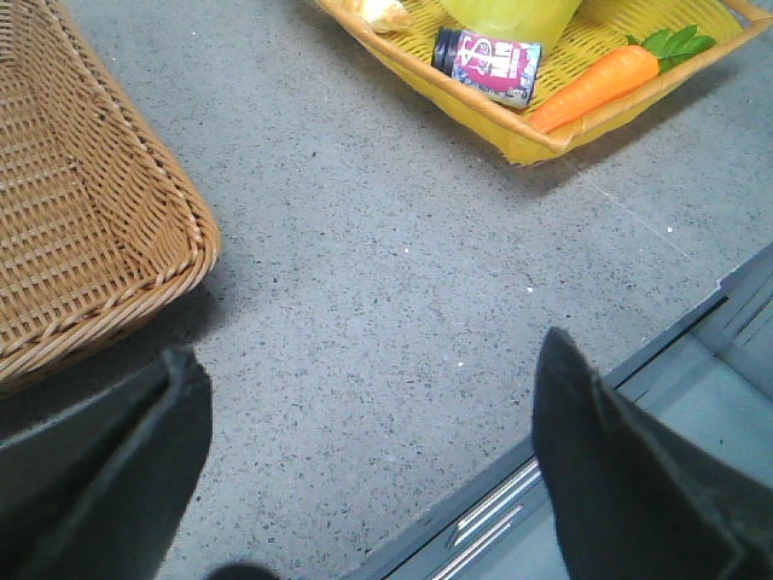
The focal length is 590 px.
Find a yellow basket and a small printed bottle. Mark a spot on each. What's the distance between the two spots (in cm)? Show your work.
Yellow basket: at (423, 73), depth ~ 39.6 cm
Small printed bottle: at (486, 63), depth ~ 43.3 cm
Difference across the image ~ 5.1 cm
Depth difference = 43.3 - 39.6 = 3.7 cm
Total distance = sqrt(difference across the image**2 + depth difference**2) = sqrt(5.1**2 + 3.7**2) = 6.3 cm
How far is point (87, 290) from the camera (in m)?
0.324
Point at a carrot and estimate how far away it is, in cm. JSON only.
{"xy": [598, 85], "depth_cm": 43.6}
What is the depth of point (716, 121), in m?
0.485
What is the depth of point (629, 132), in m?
0.468
